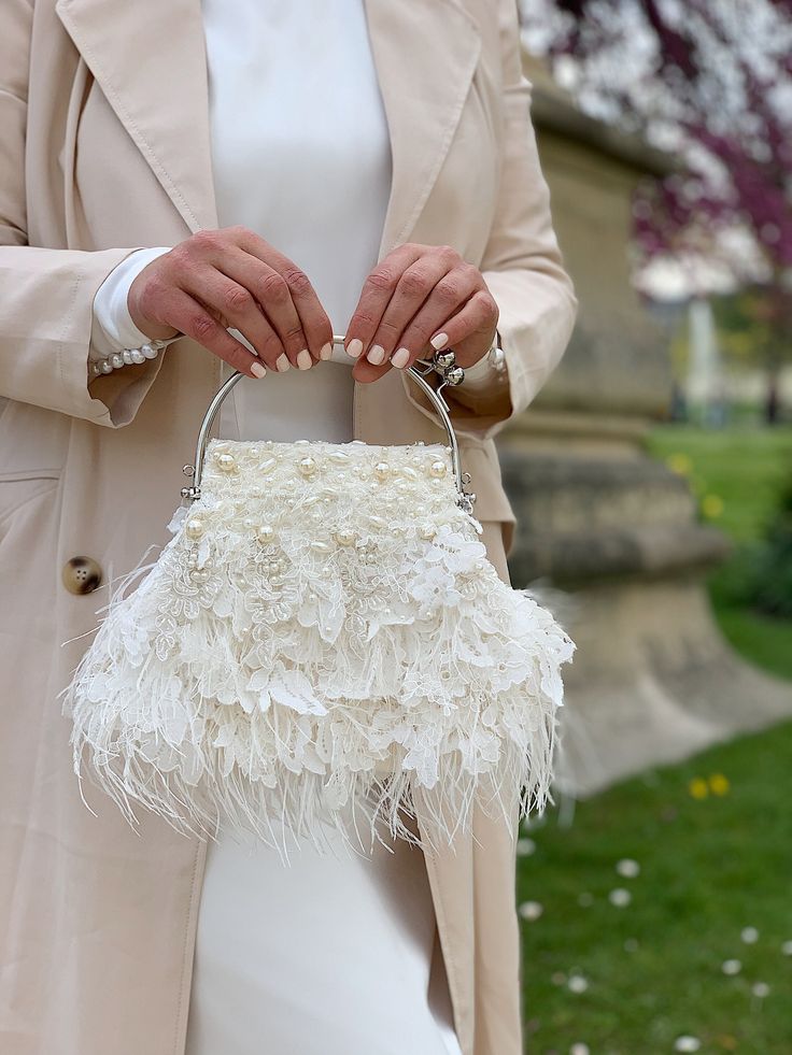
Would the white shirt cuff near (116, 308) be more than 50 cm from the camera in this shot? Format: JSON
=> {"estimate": true}
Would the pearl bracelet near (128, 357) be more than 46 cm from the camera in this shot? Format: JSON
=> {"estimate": true}
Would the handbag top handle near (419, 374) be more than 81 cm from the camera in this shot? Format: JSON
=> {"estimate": true}
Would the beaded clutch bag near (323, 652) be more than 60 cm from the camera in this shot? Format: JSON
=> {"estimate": true}
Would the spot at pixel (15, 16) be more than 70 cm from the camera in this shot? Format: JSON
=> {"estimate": true}
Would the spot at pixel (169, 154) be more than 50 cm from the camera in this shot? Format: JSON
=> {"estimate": true}
